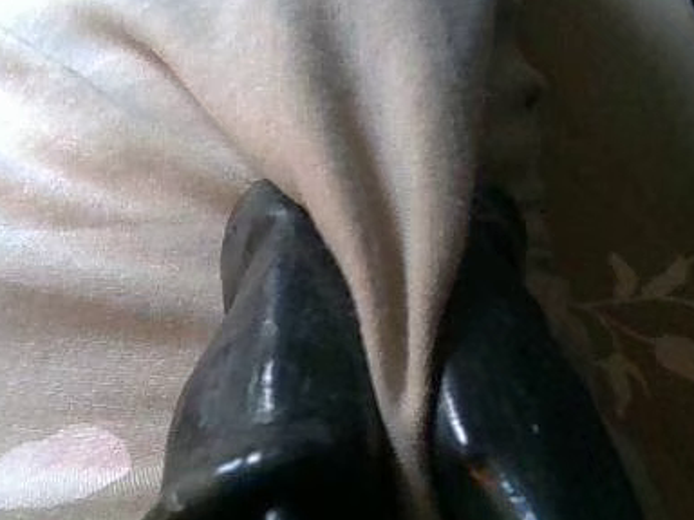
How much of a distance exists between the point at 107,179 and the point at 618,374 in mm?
265

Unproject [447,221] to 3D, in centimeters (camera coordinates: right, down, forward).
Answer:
(0.9, -0.3, 6.3)

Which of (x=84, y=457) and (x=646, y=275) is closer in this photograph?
(x=84, y=457)

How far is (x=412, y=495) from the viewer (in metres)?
0.057

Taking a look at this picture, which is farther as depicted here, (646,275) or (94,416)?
(646,275)

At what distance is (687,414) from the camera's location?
0.300 metres

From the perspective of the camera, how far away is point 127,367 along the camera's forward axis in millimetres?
96

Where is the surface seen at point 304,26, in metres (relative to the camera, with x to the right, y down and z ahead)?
(-0.005, -0.026, 0.081)

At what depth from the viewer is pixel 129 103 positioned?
10.8 cm

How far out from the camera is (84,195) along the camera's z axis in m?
0.107

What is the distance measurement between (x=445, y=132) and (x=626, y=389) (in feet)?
0.904

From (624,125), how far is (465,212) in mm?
332

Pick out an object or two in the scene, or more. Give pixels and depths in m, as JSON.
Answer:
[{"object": "flowered bedsheet", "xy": [644, 298], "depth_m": 0.324}]

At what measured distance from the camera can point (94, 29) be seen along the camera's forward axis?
0.375 ft

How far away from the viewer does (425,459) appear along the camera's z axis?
5.7 centimetres

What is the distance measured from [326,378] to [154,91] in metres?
0.066

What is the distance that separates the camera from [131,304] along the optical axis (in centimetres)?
9.9

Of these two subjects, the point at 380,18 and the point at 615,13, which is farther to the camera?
the point at 615,13
